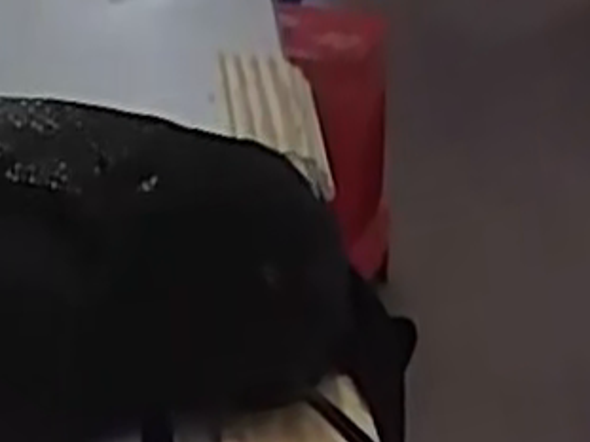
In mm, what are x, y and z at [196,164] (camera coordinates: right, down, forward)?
(-33, -19, 459)

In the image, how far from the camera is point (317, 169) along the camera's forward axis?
78.4 centimetres

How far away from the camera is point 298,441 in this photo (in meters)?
0.481

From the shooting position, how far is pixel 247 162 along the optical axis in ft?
1.553

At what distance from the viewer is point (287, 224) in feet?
1.592

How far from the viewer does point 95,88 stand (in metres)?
1.180

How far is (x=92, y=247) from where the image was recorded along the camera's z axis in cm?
45.3

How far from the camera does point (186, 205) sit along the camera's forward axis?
453 mm

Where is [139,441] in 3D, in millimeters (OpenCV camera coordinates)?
(-54, 77, 472)

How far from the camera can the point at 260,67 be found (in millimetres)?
932

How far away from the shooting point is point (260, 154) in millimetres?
478
